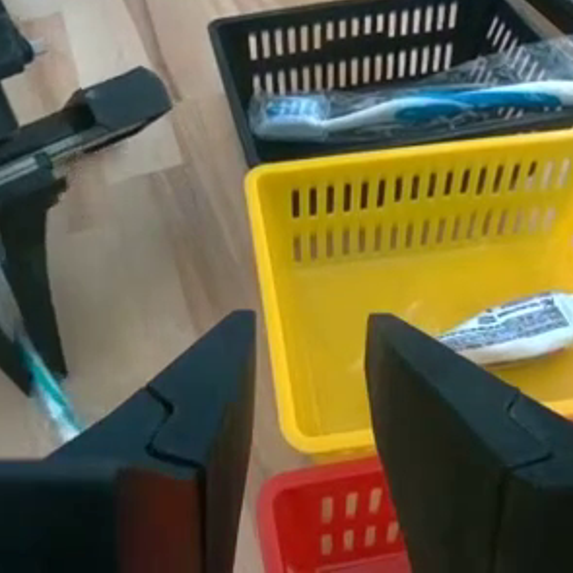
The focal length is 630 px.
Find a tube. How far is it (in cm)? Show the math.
Location: (531, 321)
Endpoints: (520, 299), (539, 356)
Apparent size = √((539 − 520)² + (356 − 299)²) = 60 px
Actual size ≈ 2.2 cm
Distance = focal length × actual size ÷ apparent size = 630 × 2.2 ÷ 60 = 23.1 cm
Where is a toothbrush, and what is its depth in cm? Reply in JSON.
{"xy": [424, 105], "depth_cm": 29.1}
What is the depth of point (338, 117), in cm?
30.3
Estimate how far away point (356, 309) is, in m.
0.263
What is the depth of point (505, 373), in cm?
23.9
